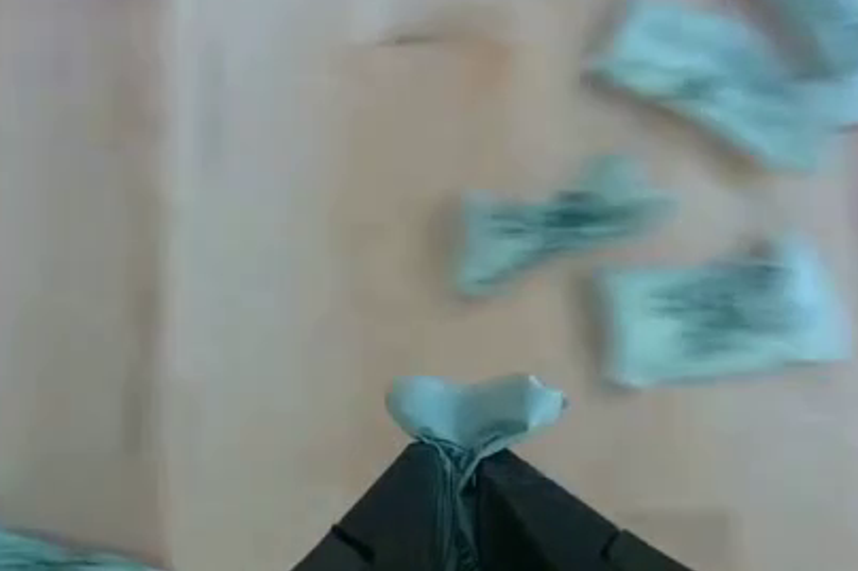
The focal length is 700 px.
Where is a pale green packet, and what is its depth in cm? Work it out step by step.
Location: (742, 315)
Opposite edges: (714, 264), (730, 373)
Size in the image = sqrt((730 - 714)**2 + (373 - 264)**2) = 110 px
Physical size ~ 2.7 cm
Depth = focal length * physical size / size in the image = 700 * 2.7 / 110 = 17.2 cm
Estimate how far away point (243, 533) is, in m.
0.16
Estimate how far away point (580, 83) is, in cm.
17.9
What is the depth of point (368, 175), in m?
0.17
